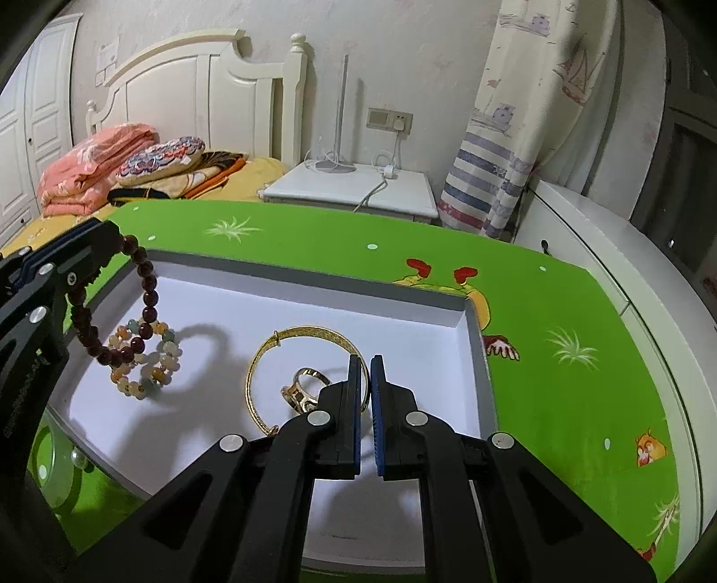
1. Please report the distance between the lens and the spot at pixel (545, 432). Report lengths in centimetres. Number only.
14.2
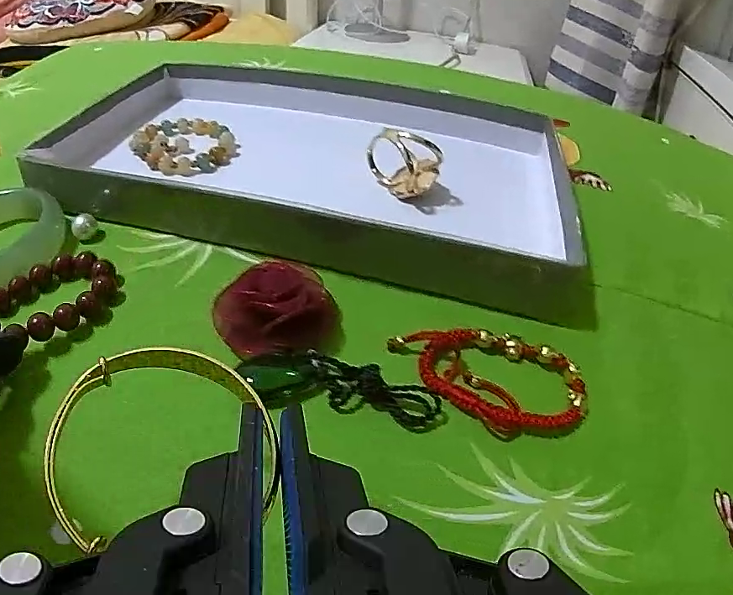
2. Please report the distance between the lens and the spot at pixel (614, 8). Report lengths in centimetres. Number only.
76.9
